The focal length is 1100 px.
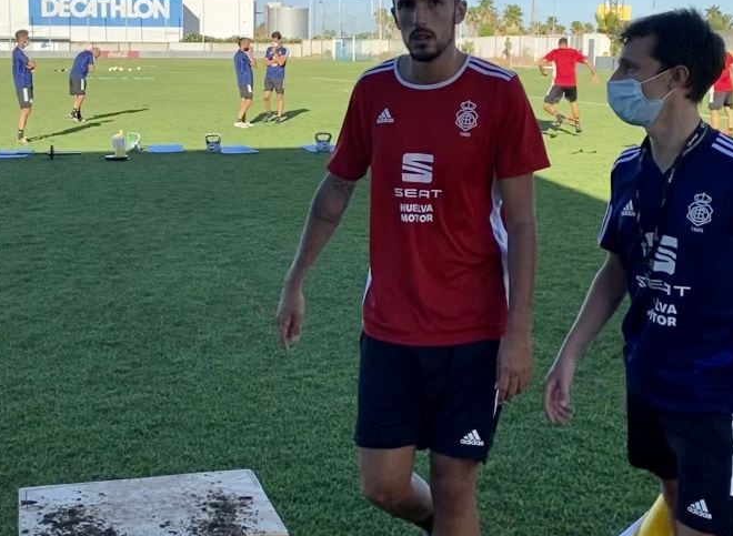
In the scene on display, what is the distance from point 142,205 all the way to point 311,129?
10.5 m

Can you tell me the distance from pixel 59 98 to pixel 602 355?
2758cm

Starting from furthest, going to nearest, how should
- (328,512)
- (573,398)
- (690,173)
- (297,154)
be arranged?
(297,154), (573,398), (328,512), (690,173)

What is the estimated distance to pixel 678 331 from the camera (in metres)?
2.94

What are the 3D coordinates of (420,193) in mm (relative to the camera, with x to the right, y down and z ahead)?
(159, -220, 3248)

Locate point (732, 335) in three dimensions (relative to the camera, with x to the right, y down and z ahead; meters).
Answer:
(0.96, 0.18, 2.92)

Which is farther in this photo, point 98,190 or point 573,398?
point 98,190

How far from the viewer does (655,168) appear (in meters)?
3.03

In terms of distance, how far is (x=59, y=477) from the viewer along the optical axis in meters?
4.83

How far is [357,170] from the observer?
3.58 metres

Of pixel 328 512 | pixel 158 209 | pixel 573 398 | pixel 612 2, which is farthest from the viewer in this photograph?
pixel 612 2

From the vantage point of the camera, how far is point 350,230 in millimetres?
11063

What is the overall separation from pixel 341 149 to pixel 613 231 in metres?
0.91

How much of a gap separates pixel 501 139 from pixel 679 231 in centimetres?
59

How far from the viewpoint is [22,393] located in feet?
19.4

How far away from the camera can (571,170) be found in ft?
51.7

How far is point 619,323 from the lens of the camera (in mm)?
7600

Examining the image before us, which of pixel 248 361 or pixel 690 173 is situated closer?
pixel 690 173

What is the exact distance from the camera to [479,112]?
3.19 meters

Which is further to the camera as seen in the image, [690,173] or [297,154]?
[297,154]

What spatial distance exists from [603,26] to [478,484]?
66.8m

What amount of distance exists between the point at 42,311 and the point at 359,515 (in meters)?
3.92

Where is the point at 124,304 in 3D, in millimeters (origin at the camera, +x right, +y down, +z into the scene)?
(-1741, 263, 7913)
